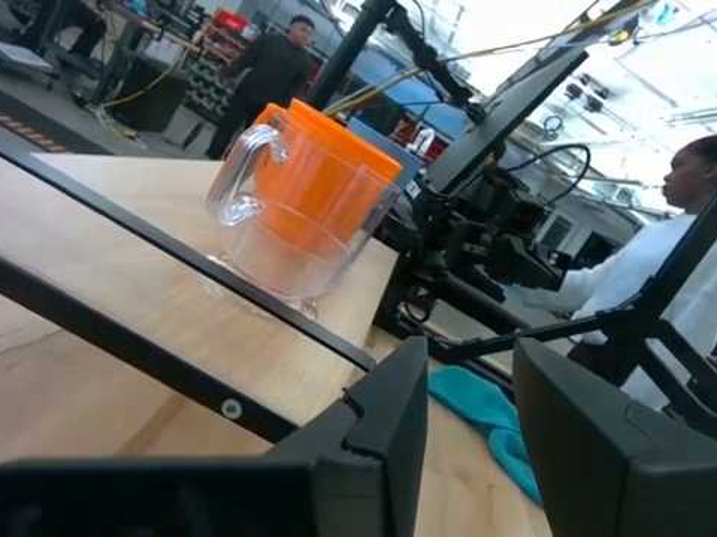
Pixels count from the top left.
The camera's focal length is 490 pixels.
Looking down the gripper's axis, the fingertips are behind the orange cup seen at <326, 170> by twenty centimetres.
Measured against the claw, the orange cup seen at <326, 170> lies left.
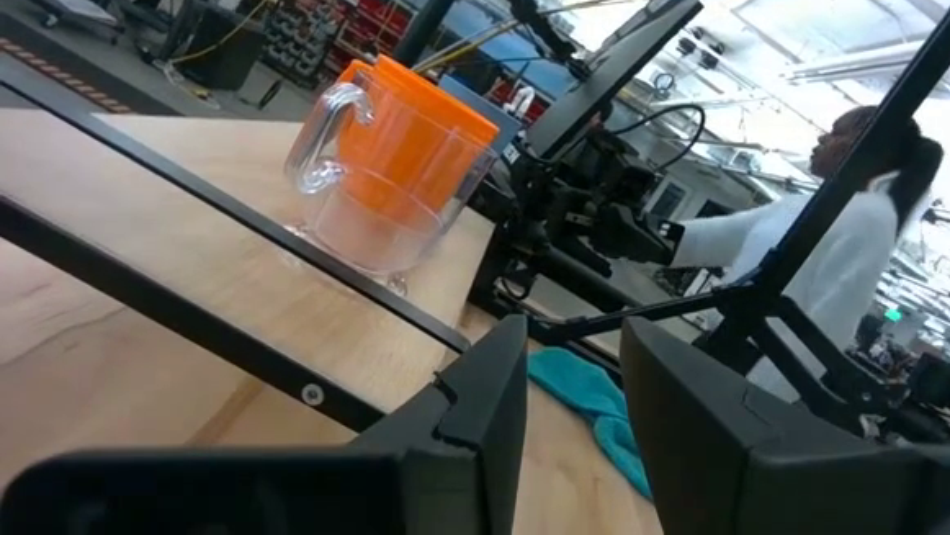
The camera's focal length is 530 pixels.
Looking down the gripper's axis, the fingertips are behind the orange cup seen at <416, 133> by twenty centimetres.
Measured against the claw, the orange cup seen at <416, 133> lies left.
